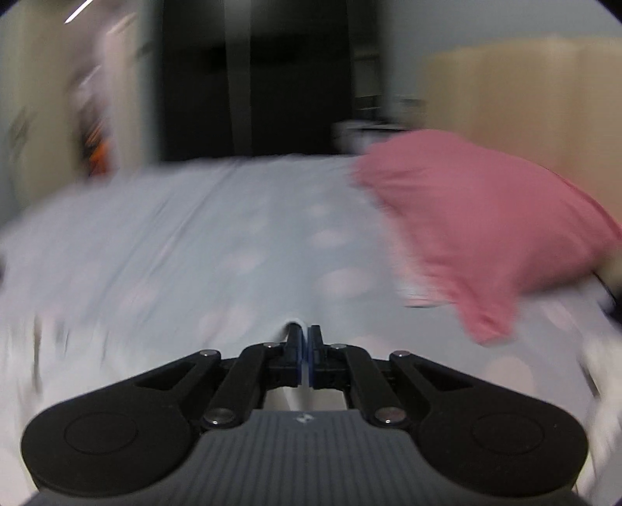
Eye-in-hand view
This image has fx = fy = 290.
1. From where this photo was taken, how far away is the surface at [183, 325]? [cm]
34.9
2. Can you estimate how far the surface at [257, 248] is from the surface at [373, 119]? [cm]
130.9
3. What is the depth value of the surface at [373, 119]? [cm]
146.8
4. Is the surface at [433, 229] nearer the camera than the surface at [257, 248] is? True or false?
true
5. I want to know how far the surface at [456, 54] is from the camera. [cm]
75.2
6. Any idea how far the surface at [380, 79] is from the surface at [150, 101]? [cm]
173.1
